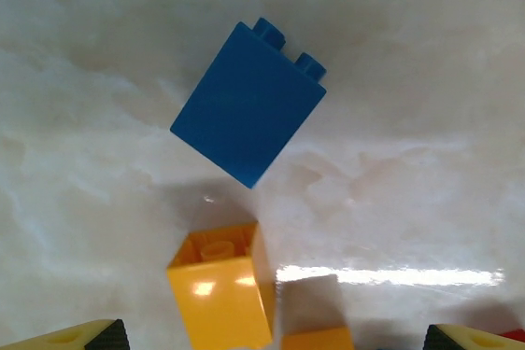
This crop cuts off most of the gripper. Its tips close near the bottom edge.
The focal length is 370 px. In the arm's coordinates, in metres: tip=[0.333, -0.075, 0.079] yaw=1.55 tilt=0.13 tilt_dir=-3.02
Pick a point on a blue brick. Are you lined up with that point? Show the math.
Blue brick: pixel (248, 104)
Going straight down, the gripper lands at: (279, 236)
Gap right in the image ≈ -0.009 m
Gap up in the image ≈ 0.057 m
Image right, in the arm's axes = (cos(yaw), sin(yaw)) = (cos(1.55), sin(1.55)) = (0.021, 1.000)
Image up, in the arm's axes = (-sin(yaw), cos(yaw)) = (-1.000, 0.021)
Move = gap right · image right + gap up · image up = -0.009 · (0.021, 1.000) + 0.057 · (-1.000, 0.021) = (-0.057, -0.008) m
Target = tip + move = (0.333, -0.075) + (-0.057, -0.008) = (0.276, -0.083) m
Distance to move = √((-0.057)² + (-0.008)²) = 0.058 m
Lined up (within 0.02 m)? 0.058 ≥ 0.02, so no
